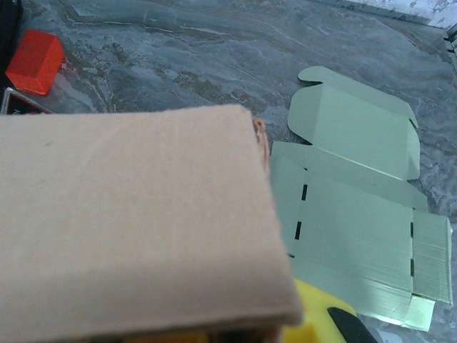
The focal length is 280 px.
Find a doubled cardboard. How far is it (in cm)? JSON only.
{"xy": [140, 226], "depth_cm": 5.4}
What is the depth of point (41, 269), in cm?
4.8
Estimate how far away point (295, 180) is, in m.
0.313
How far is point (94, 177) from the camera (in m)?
0.062
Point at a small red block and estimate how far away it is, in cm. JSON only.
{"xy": [37, 60], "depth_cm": 28.3}
